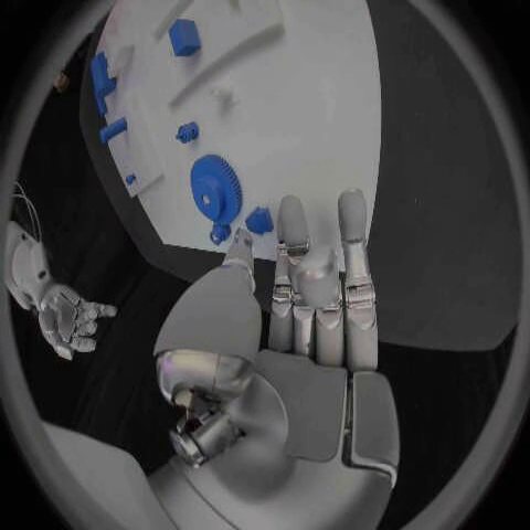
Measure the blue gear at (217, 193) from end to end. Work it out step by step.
Actual size ≈ 6.4 cm
Edges: (203, 157), (230, 225)
Size in pixels = √((230 - 203)² + (225 - 157)²) = 73 px
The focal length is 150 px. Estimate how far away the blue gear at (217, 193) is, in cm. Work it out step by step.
Depth = focal length × actual size / size in pixels = 150 × 6.4 / 73 = 13.2 cm
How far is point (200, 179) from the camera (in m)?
0.125
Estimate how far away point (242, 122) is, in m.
0.095
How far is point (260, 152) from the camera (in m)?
0.108
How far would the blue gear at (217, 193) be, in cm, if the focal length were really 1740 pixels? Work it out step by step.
Depth = focal length × actual size / size in pixels = 1740 × 6.4 / 73 = 152.5 cm
